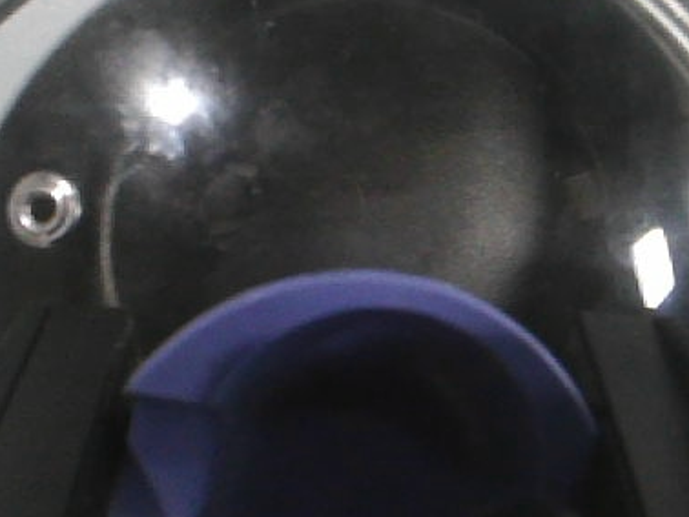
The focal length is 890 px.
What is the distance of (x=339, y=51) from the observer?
212 millimetres

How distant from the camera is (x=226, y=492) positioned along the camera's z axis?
10.5 centimetres

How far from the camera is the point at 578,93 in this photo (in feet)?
0.690

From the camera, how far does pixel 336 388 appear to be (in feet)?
0.349

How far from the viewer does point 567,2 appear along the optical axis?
198 millimetres

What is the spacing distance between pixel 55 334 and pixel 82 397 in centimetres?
1.1

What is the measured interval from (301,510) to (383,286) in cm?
2.8

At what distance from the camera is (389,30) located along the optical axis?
21.1cm

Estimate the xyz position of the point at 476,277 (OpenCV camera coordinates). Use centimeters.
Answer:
(3.3, 0.5, 22.4)

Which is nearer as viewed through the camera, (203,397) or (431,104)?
(203,397)

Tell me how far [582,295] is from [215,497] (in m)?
0.133

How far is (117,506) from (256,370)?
0.82 inches

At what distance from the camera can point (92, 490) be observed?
92 millimetres

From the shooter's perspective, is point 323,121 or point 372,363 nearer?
point 372,363

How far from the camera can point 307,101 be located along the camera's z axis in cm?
21.4

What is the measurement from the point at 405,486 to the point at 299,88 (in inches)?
4.96

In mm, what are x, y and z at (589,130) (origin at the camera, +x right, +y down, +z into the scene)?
(59, -31, 212)

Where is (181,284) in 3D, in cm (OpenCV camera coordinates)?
(-3.9, 0.6, 21.6)

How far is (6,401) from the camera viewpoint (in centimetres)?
9.1

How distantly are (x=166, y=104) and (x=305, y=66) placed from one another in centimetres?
3.4

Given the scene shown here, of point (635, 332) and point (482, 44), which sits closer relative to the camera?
point (635, 332)
